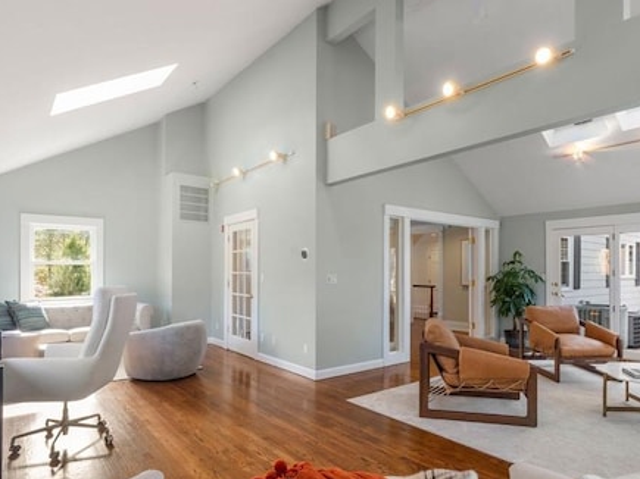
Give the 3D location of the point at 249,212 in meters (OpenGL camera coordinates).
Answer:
(-1.00, 0.38, -6.03)

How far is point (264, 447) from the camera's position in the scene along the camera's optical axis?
2.82 meters

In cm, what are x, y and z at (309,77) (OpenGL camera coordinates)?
(-11, 191, -505)

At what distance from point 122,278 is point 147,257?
533 millimetres

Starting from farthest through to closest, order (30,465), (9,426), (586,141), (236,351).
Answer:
1. (236,351)
2. (586,141)
3. (9,426)
4. (30,465)

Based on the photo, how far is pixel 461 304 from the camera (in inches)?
340

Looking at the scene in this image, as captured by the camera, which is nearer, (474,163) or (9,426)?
(9,426)

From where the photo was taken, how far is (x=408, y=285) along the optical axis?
5.58 m

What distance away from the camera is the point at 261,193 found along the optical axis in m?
5.84

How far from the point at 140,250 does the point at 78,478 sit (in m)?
5.31

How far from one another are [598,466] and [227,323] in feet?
17.0

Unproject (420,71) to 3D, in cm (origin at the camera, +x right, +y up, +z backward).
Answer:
(136, 225, -568)

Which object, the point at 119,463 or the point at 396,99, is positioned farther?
the point at 396,99

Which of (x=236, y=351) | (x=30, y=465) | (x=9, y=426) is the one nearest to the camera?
(x=30, y=465)

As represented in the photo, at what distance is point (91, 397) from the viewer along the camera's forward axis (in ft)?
13.1

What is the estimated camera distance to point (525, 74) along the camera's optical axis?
116 inches

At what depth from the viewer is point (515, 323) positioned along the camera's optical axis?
6.61 metres

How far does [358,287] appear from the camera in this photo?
5088 millimetres

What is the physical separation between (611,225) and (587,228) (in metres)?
0.35

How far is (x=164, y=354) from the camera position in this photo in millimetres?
4520

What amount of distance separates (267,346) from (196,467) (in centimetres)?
292

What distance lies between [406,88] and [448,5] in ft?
5.26

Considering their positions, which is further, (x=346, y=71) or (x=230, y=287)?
(x=230, y=287)
